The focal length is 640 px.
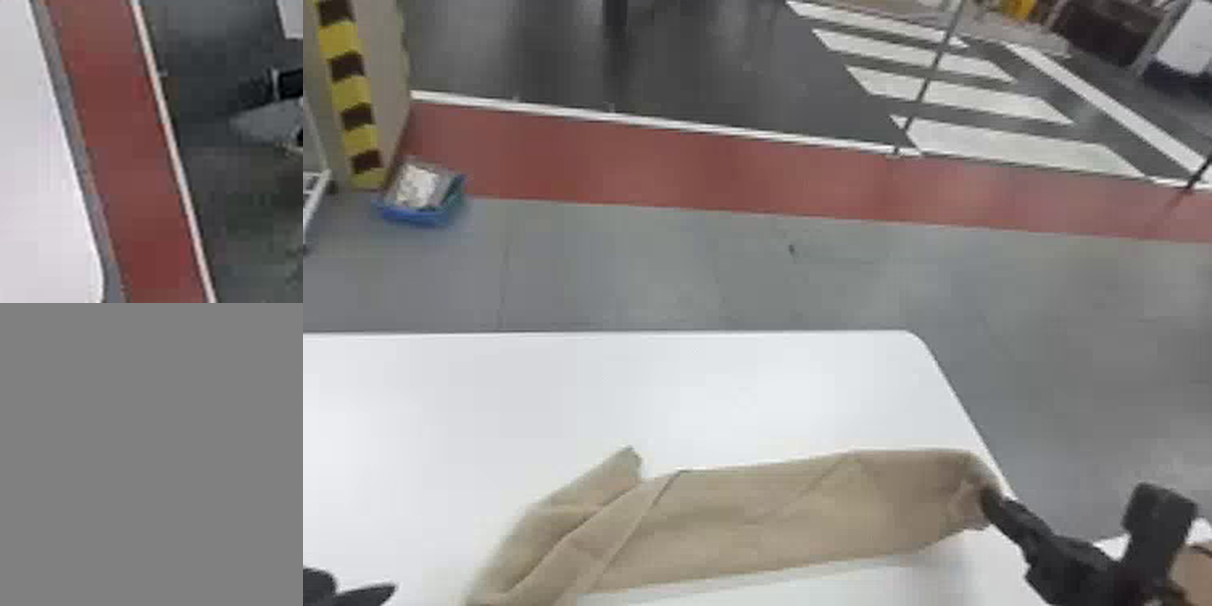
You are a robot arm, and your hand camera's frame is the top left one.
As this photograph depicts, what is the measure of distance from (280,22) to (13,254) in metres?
6.401

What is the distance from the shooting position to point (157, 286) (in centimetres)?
268.8

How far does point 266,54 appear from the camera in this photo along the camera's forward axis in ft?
18.828

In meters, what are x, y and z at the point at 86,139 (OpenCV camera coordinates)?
(-0.249, -0.043, 2.400)

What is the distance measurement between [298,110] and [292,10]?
1.445 m

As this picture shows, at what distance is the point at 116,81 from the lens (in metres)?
2.769

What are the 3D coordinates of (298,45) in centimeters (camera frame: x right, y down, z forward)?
(146.1, -107.9, 726.8)

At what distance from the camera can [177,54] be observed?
358.6 cm

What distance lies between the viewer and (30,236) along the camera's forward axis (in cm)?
49.8

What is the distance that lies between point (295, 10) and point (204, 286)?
5026 mm

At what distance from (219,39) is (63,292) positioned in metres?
4.045

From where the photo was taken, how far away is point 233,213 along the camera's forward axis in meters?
3.907

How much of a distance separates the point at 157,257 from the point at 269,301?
1685 millimetres

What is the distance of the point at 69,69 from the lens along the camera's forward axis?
2392 mm

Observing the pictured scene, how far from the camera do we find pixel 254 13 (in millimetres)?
5591

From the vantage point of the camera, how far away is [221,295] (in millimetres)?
3416

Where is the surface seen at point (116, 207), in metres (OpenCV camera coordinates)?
(-0.145, 0.218, 2.499)
